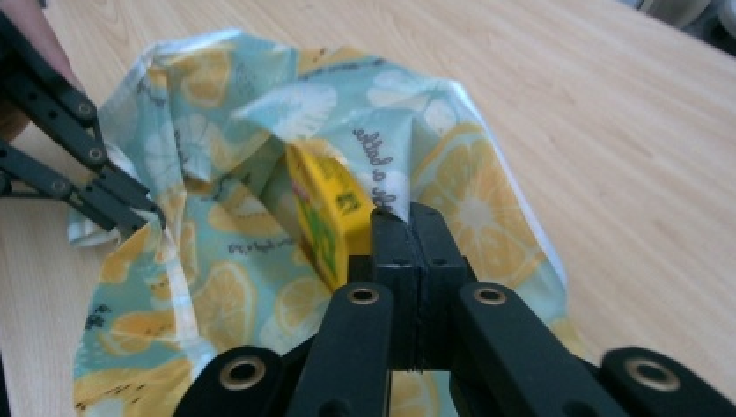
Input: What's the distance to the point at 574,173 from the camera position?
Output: 273 millimetres.
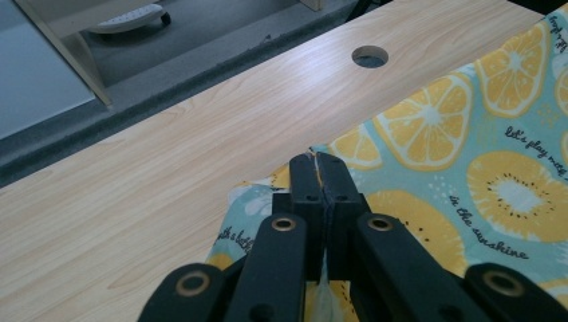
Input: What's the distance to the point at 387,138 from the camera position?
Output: 184 millimetres.
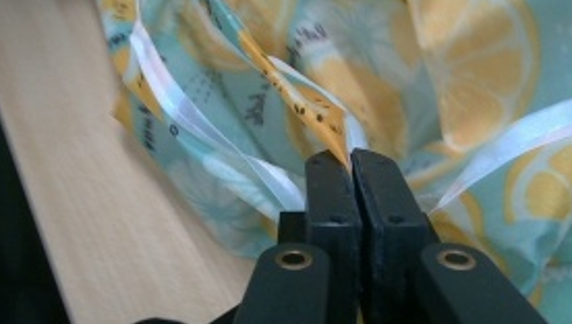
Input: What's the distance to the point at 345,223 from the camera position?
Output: 80 millimetres.
